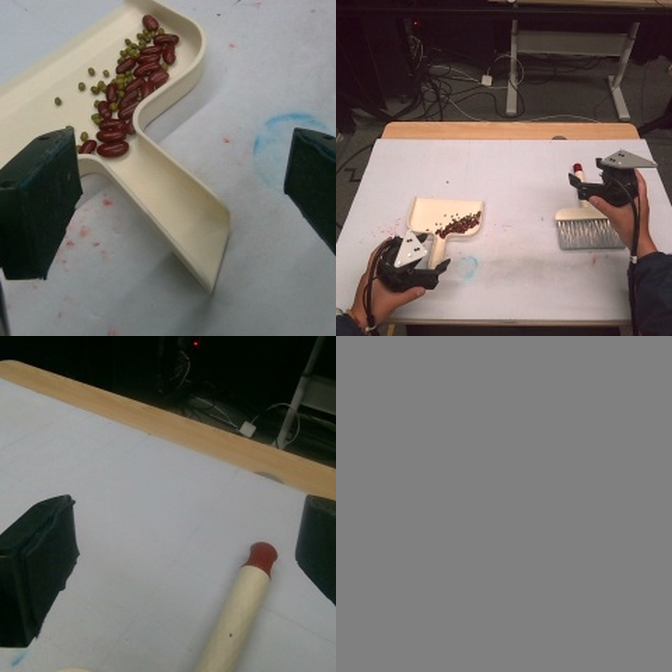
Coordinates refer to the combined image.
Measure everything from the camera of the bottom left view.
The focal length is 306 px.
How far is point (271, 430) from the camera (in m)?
1.649
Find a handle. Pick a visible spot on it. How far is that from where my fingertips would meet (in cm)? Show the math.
Where the fingertips would meet: at (185, 521), depth ≈ 11.2 cm
Handle: at (237, 612), depth ≈ 19.5 cm
Ahead = object depth - fingertip depth = 19.5 - 11.2 = 8.3 cm
Right of the fingertips ≈ 4.0 cm
Down from the fingertips ≈ 6.3 cm
Total distance = √(ahead² + right² + down²) = √(8.3² + 4.0² + 6.3²) = 11.2 cm
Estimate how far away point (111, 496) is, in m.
0.299
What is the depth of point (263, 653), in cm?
19.9
